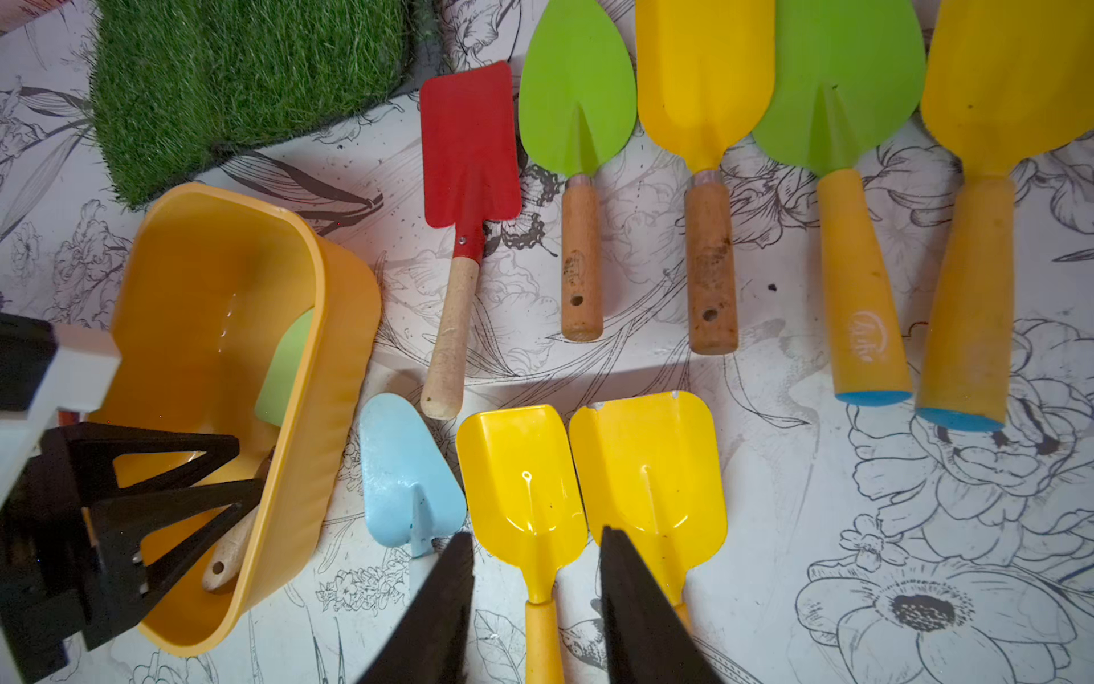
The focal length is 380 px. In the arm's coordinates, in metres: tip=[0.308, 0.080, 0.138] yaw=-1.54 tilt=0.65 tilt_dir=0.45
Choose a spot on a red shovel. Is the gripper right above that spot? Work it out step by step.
Red shovel: pixel (469, 134)
Spot straight below the gripper: (602, 465)
Gap right in the image ≈ -0.080 m
Gap up in the image ≈ 0.185 m
Image right, in the arm's axes = (cos(yaw), sin(yaw)) = (cos(-1.54), sin(-1.54)) = (0.031, -1.000)
Image up, in the arm's axes = (-sin(yaw), cos(yaw)) = (1.000, 0.031)
Move = gap right × image right + gap up × image up = -0.080 × (0.031, -1.000) + 0.185 × (1.000, 0.031) = (0.183, 0.086) m
New position = tip + move = (0.308, 0.080) + (0.183, 0.086) = (0.491, 0.166) m
Distance to move = √(0.183² + 0.086²) = 0.202 m
Lined up (within 0.02 m)? 0.202 ≥ 0.02, so no
